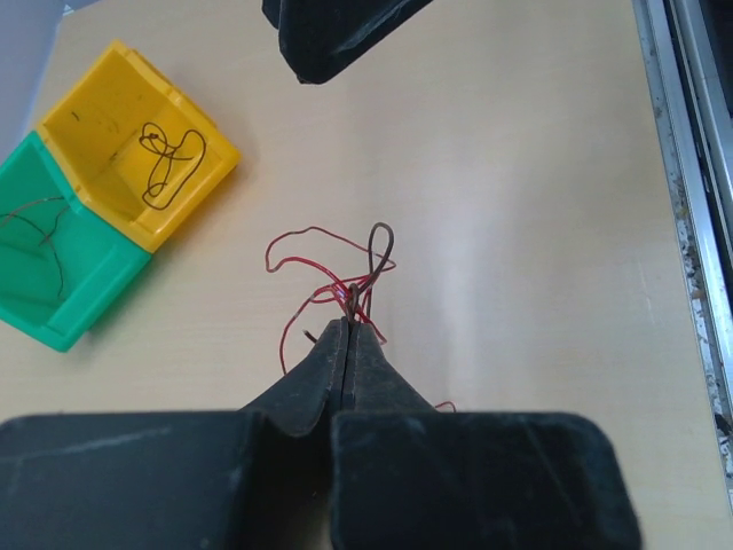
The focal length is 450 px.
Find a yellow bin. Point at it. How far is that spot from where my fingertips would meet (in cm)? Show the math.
Where the fingertips would meet: pixel (352, 330), depth ≈ 14.9 cm
Yellow bin: pixel (141, 155), depth ≈ 47.0 cm
Ahead = object depth - fingertip depth = 47.0 - 14.9 = 32.1 cm
Right of the fingertips ≈ -23.6 cm
Down from the fingertips ≈ -15.0 cm
Total distance = √(ahead² + right² + down²) = √(32.1² + (-23.6)² + (-15.0)²) = 42.6 cm
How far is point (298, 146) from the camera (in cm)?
40.3
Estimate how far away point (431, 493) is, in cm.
3.0
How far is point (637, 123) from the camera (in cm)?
30.0
